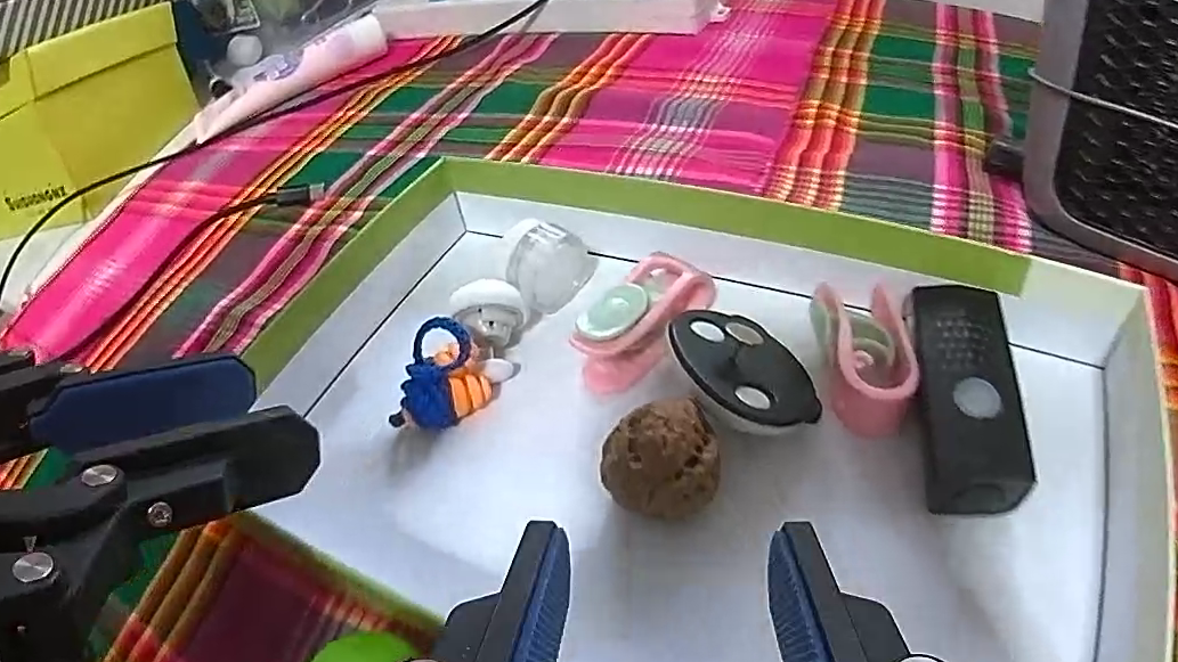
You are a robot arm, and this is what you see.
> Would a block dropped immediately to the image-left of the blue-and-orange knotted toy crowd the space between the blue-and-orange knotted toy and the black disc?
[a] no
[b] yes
a
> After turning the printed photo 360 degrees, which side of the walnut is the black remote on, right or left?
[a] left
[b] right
b
